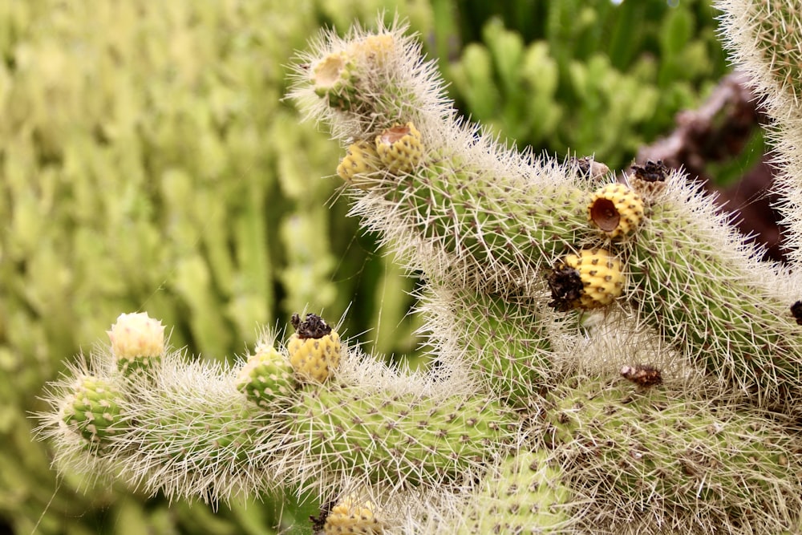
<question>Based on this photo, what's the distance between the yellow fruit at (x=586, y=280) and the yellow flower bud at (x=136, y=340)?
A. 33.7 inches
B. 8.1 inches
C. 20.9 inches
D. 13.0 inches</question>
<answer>B</answer>
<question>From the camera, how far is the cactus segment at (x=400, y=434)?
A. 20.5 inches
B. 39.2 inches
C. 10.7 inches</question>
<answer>A</answer>
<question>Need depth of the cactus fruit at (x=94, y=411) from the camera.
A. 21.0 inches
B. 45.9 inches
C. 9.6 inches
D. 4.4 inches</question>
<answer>A</answer>
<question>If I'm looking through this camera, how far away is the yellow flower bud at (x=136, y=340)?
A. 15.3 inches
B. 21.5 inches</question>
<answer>B</answer>
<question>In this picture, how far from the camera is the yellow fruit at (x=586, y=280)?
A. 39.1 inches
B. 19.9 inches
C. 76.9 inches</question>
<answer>B</answer>
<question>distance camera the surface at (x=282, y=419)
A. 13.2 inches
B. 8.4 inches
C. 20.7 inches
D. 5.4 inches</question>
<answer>C</answer>
